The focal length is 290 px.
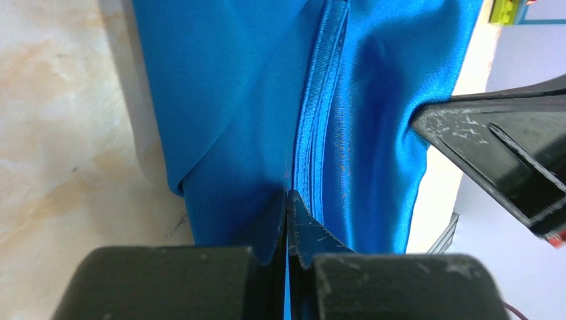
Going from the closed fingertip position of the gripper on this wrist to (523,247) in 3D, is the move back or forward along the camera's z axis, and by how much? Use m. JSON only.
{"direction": "forward", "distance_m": 0.428}

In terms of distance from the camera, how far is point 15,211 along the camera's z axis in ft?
0.25

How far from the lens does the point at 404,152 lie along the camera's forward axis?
0.15 meters

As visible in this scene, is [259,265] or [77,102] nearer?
[259,265]

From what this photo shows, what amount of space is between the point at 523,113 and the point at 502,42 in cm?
52.0

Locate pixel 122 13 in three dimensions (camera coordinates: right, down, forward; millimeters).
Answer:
(-47, -42, 82)

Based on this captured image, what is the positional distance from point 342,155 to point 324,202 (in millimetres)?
28

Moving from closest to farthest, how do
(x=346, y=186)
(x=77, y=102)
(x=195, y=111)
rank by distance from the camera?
(x=77, y=102)
(x=195, y=111)
(x=346, y=186)

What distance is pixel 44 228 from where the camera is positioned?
0.08 m

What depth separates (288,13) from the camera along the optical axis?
120mm

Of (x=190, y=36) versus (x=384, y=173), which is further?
(x=384, y=173)

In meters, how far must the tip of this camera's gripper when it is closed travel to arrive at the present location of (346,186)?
0.04

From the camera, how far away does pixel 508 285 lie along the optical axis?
1.993 ft

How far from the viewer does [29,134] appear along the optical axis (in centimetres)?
7.4

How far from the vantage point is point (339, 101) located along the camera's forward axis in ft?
0.48

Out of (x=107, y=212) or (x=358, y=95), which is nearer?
(x=107, y=212)

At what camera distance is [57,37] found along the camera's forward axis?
0.07 m

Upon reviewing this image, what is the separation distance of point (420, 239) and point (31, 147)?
464 millimetres

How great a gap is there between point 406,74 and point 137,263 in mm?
140

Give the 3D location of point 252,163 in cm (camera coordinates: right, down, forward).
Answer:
(-1.5, 0.1, 12.2)

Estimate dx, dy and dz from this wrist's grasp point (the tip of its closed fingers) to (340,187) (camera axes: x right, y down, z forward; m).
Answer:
(0.029, -0.004, 0.011)

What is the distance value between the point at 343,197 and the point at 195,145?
0.09 meters

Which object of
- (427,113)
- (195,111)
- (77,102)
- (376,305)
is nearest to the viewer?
(376,305)

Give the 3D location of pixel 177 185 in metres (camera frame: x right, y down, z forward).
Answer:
(-0.040, 0.009, 0.105)

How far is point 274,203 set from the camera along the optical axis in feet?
0.40

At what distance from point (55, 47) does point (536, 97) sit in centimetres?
19.7

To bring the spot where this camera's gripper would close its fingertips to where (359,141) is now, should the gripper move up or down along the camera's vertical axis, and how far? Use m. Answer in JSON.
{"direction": "up", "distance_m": 0.029}
